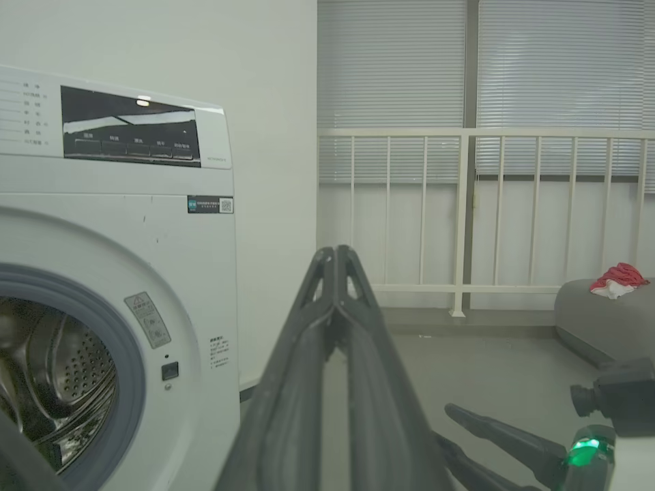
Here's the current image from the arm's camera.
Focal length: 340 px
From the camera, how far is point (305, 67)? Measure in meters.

1.239 meters

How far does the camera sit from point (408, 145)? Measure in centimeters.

190.8 centimeters

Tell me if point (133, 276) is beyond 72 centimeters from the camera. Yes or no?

no

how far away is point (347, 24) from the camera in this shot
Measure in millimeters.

1819 millimeters

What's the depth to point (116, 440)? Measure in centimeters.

44.4 centimeters

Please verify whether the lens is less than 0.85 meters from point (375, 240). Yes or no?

no

